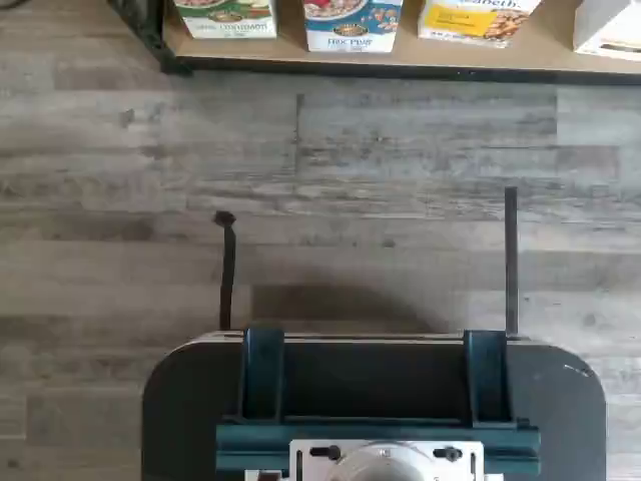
What's the range from the camera to the spot at pixel x=423, y=142, in inches? Format: JSON
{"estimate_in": 38.8}
Would you say the spot at pixel x=191, y=208 lies more than 20 inches from where the camera is? Format: JSON
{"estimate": true}
What depth does the camera see the spot at pixel x=32, y=429 at, in inches? Format: JSON
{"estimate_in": 39.3}
depth from camera for the spot at pixel x=566, y=412
(Unit: inches) Format: JSON
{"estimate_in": 26.1}
Tell me the distance from the viewpoint to the spot at pixel x=555, y=63. (Unit: inches) Format: JSON
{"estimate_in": 35.9}
Estimate the real-world distance between the spot at pixel x=566, y=412 and the spot at pixel x=32, y=429. (Unit: inches) Format: JSON
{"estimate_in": 32.5}
Roughly how far is the spot at pixel x=191, y=208 from the spot at pixel x=555, y=63 in the actual scene, in inches? Format: JSON
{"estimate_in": 24.0}
Let me check the distance from the spot at pixel x=596, y=239 to the spot at pixel x=423, y=142. (Unit: inches) Format: JSON
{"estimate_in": 12.6}
